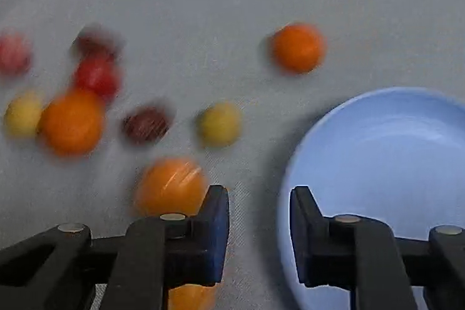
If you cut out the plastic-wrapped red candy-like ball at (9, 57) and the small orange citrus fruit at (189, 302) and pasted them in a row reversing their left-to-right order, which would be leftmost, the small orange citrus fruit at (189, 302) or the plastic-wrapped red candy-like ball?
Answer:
the small orange citrus fruit
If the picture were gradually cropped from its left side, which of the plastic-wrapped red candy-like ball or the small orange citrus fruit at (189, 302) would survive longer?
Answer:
the small orange citrus fruit
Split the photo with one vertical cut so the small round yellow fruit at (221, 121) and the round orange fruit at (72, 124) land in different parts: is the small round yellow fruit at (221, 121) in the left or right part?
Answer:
right
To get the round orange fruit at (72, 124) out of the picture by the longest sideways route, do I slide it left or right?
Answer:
right
